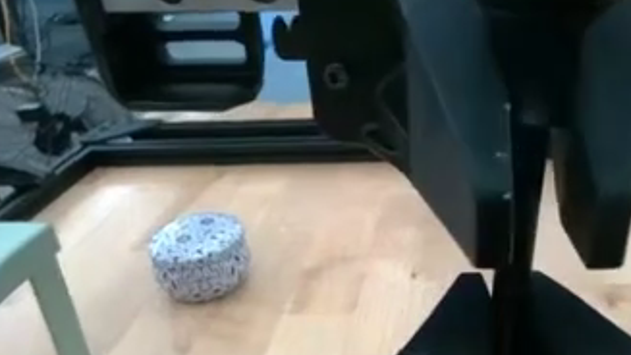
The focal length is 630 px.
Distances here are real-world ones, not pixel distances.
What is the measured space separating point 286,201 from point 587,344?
18.78 inches

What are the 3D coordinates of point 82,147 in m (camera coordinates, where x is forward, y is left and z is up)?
(0.675, 0.227, 0.030)

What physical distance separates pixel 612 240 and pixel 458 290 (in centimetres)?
2.8

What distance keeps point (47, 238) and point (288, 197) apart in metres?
0.310

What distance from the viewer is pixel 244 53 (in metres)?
0.157

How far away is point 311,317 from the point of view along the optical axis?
398mm

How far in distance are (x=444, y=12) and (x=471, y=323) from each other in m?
0.042

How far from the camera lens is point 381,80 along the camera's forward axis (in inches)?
4.95

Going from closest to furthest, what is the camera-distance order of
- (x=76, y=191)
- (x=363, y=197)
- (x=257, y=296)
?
(x=257, y=296) → (x=363, y=197) → (x=76, y=191)

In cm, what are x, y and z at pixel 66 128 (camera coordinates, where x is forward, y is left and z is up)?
(240.5, 86.0, 17.3)

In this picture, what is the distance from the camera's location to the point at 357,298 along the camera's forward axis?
40.7 cm

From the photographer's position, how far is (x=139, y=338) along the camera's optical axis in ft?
1.327

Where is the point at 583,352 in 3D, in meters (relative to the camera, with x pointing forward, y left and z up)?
(0.069, -0.031, -0.021)

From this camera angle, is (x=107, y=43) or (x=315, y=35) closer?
(x=315, y=35)

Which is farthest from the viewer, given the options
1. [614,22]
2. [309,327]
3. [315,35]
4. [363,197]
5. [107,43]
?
[363,197]

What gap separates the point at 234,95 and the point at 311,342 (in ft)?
0.824

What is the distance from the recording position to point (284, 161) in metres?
0.621

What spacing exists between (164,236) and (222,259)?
4.5 centimetres

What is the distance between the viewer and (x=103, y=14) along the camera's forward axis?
5.81 inches

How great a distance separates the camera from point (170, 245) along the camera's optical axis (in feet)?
1.398

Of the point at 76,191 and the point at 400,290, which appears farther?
the point at 76,191

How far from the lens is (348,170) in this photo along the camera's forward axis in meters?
0.586

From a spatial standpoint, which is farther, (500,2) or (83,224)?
(83,224)
